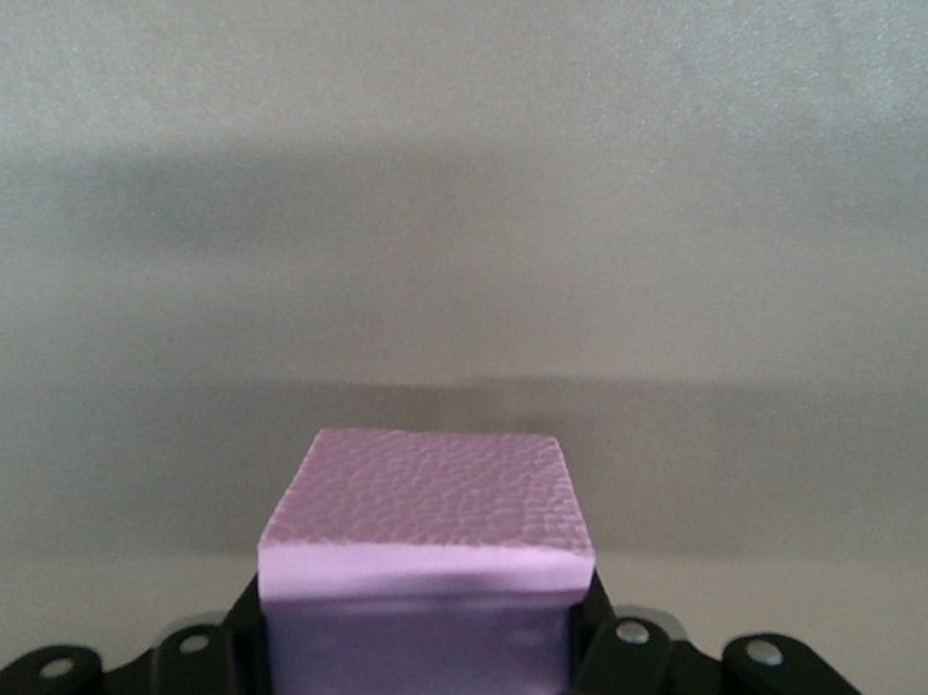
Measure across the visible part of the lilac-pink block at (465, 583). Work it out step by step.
Physical size ~ 5.8 cm
Edge pixels: (260, 583), (589, 583)
Apparent size = 589 - 260 = 329 px
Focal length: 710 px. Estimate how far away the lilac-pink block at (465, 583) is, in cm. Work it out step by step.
Distance = focal length * physical size / apparent size = 710 * 5.8 / 329 = 12.5 cm
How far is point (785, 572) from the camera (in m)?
0.241
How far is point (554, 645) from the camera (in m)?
0.125
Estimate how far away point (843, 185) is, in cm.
20.7
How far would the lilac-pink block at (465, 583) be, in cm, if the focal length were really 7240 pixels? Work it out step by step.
Distance = focal length * physical size / apparent size = 7240 * 5.8 / 329 = 127.6 cm
